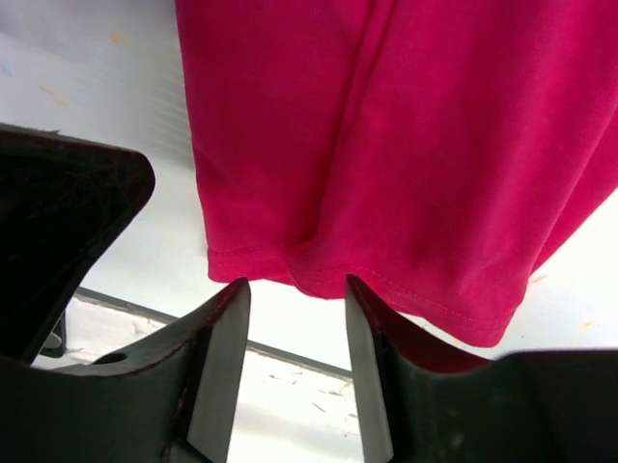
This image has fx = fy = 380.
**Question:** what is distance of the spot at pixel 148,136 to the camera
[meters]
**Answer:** 0.156 m

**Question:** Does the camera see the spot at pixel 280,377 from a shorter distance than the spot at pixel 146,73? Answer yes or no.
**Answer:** no

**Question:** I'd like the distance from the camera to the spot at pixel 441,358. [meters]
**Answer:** 0.070 m

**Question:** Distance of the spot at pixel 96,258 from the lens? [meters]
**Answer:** 0.084 m

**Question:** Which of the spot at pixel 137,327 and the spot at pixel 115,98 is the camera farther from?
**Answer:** the spot at pixel 137,327

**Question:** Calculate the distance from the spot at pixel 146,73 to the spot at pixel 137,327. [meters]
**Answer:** 0.180 m

